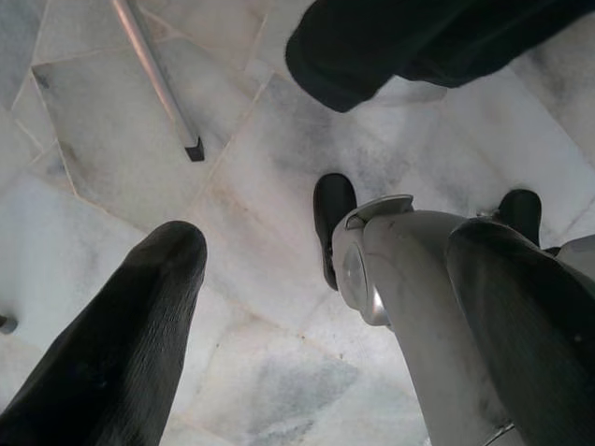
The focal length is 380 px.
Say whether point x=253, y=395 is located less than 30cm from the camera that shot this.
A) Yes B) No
B
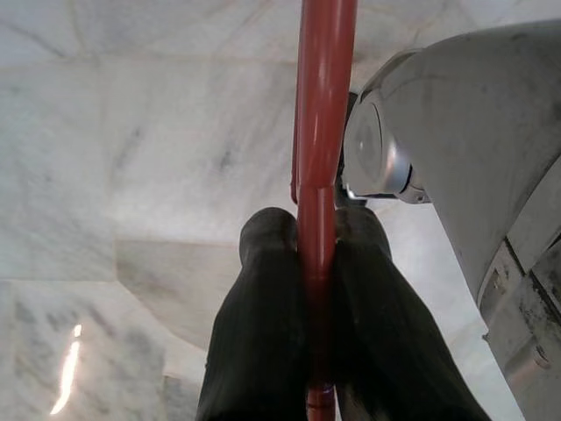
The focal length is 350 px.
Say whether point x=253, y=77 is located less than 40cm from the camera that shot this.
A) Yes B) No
B
